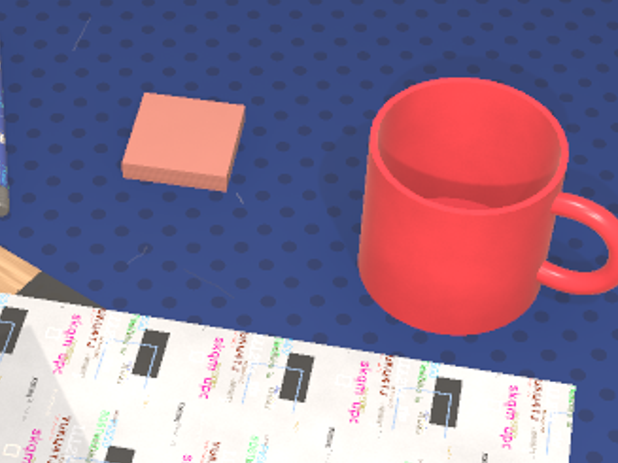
In this picture, how far from the camera is the tile at (184, 142) (centimeters)? Reply in plain English.
Answer:
It's roughly 80.9 cm from the lens.
Please give distance of the tile at (184, 142) from the mug at (471, 169). I need it in centimeters. Reply in plain English.
Answer:
My estimate is 13.6 cm.
How far does the spot at pixel (193, 356) lie from the point of view of this shot (centimeters)? Reply in plain English.
Answer:
Somewhere near 73.0 cm.
